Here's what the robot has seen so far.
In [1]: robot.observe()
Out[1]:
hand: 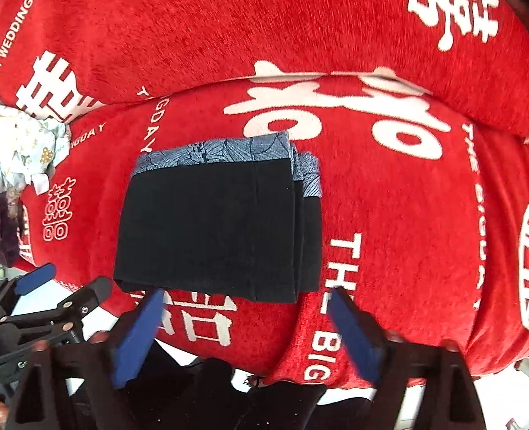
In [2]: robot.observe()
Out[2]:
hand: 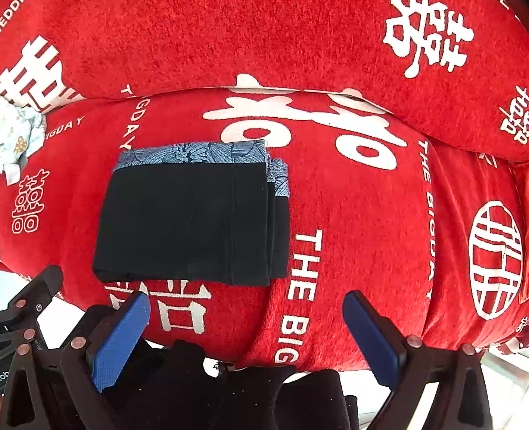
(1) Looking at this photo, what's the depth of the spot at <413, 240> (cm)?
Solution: 34.3
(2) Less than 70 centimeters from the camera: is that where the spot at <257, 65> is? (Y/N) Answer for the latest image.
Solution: Y
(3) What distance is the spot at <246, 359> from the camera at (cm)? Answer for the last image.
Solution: 32.2
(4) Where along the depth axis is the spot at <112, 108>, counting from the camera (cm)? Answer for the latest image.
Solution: 42.2
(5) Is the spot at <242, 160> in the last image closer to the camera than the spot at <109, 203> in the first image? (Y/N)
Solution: Y
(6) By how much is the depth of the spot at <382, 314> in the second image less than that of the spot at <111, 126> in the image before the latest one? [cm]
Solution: 13.8
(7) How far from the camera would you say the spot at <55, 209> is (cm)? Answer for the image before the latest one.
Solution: 46.1
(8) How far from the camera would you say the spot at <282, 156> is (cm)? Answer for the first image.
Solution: 25.2
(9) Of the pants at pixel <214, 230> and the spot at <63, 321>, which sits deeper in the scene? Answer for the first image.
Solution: pants at pixel <214, 230>
